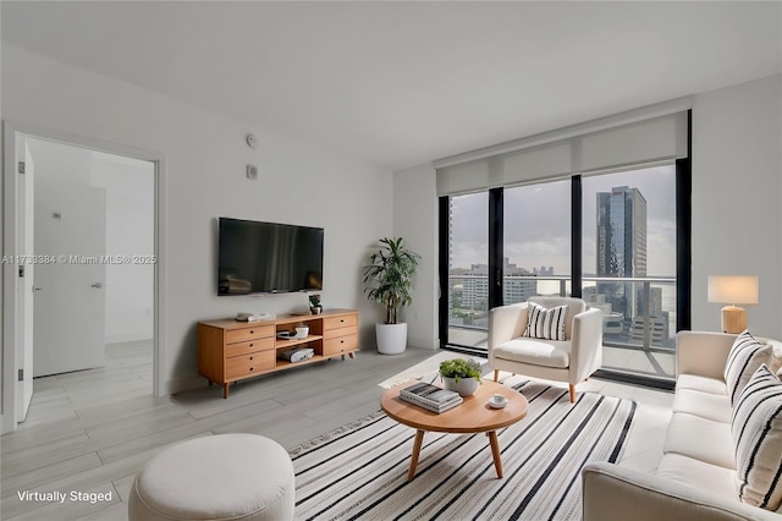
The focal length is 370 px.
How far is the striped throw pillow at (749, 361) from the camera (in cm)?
181.9
